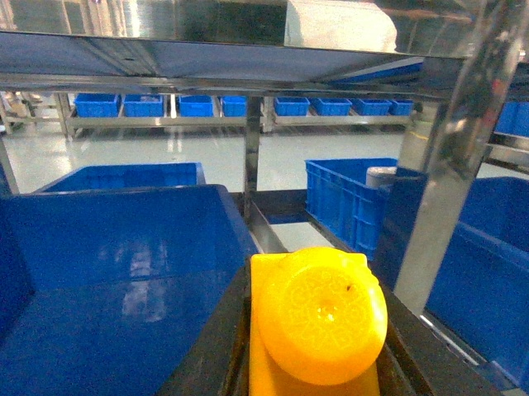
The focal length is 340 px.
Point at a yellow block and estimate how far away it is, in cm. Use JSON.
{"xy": [318, 329], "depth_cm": 6.3}
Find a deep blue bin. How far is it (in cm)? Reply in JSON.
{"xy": [184, 173], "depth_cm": 96.9}
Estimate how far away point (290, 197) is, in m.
1.083
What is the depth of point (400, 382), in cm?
7.0
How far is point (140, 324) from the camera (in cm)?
49.4
